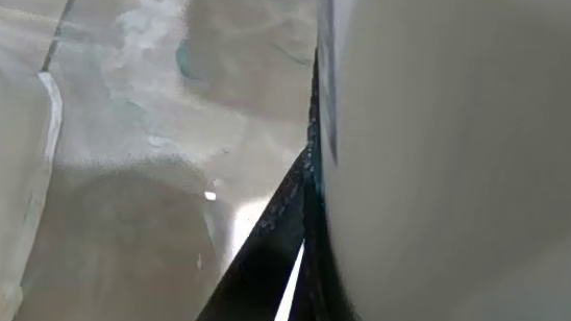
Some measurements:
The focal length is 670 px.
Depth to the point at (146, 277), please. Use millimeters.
360 mm, roughly.
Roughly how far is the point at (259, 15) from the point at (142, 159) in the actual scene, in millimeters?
About 113 mm apart.
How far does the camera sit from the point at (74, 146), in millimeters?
Its depth is about 381 mm.
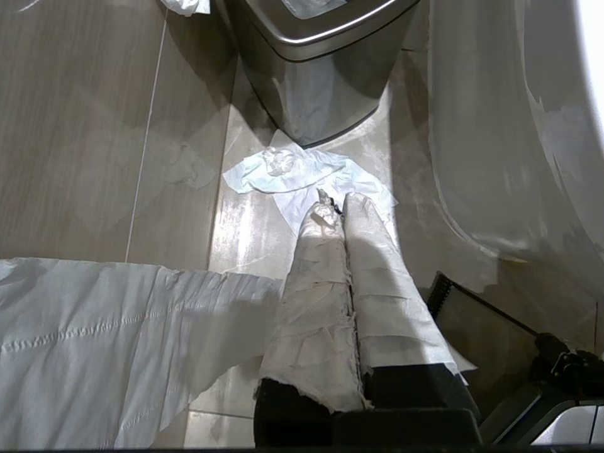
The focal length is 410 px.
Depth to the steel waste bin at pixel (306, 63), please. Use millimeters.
414 mm, roughly.
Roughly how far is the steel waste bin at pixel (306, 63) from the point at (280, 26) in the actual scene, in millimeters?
About 47 mm apart.
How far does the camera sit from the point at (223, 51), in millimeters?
Its depth is about 635 mm.
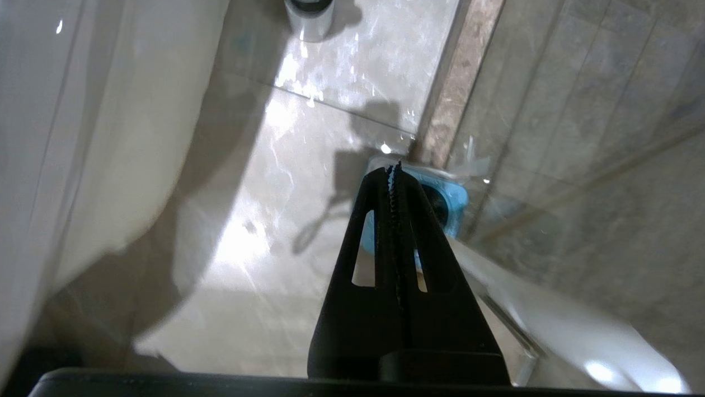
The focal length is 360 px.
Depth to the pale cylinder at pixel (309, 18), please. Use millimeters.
435 mm, roughly.
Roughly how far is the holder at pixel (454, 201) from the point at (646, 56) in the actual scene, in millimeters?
About 415 mm apart.
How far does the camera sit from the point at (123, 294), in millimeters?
Its depth is about 549 mm.
